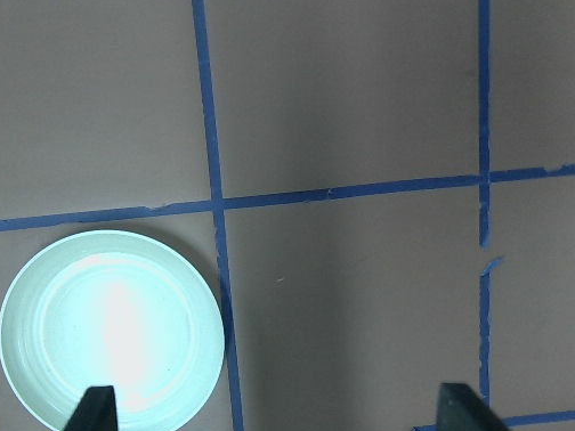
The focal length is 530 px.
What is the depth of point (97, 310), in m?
0.479
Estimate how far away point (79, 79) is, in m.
0.448
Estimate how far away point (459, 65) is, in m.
0.455
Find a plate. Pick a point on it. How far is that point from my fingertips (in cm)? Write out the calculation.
Where the fingertips would meet: at (275, 398), depth: about 15.9 cm
Plate: at (107, 307), depth: about 47.8 cm
Ahead = object depth - fingertip depth = 47.8 - 15.9 = 31.9 cm
Right of the fingertips: about -12.7 cm
Down from the fingertips: about -0.4 cm
Straight-line distance = sqrt(ahead^2 + right^2 + down^2) = sqrt(31.9^2 + (-12.7)^2 + (-0.4)^2) = 34.3 cm
